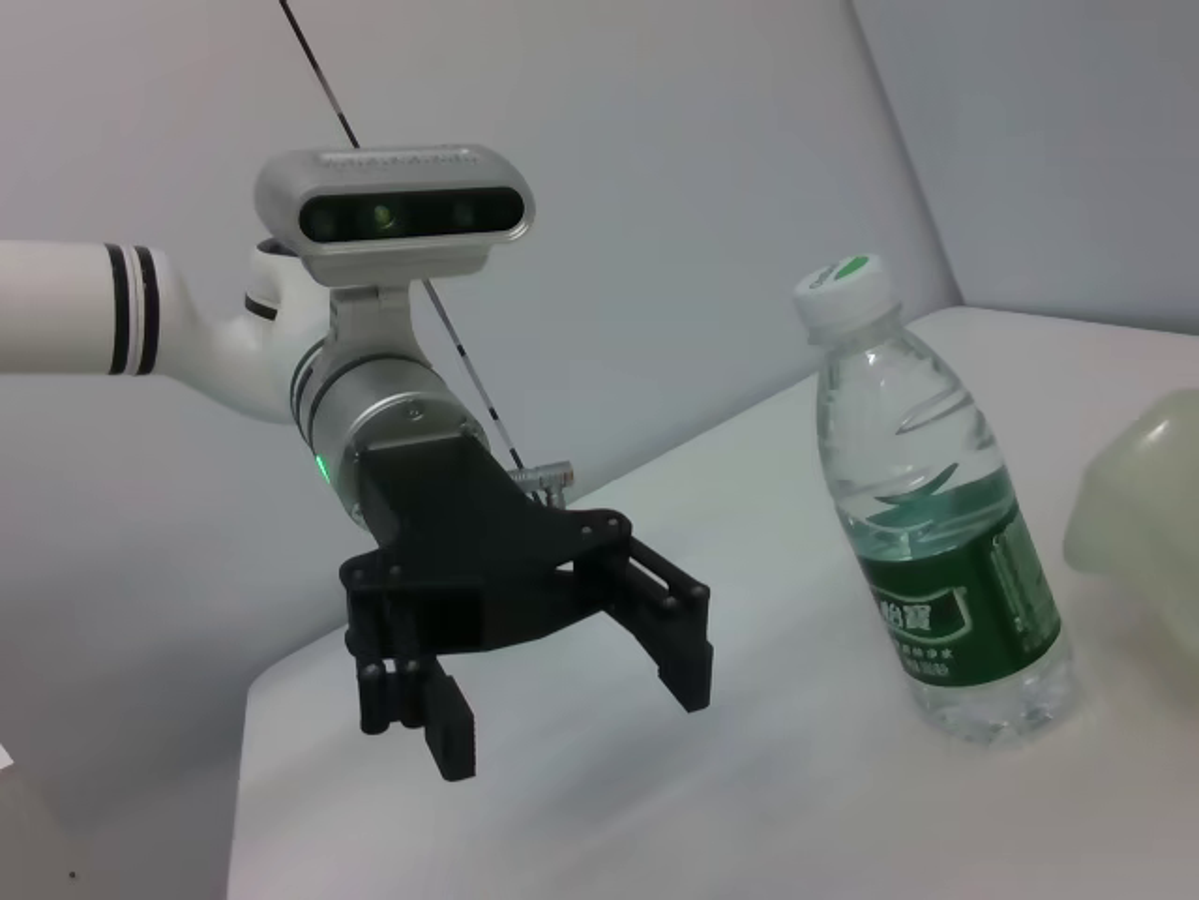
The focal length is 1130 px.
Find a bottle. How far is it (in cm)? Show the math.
Pixel: (918, 482)
Edges: (832, 266), (1020, 736)
Apparent span = sqrt((1020 - 832)**2 + (736 - 266)**2) = 506 px
Physical span ~ 17.8 cm
Distance = focal length * physical span / apparent span = 1130 * 17.8 / 506 = 39.8 cm
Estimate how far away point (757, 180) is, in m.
0.834
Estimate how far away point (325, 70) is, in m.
0.732
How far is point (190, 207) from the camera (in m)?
0.728
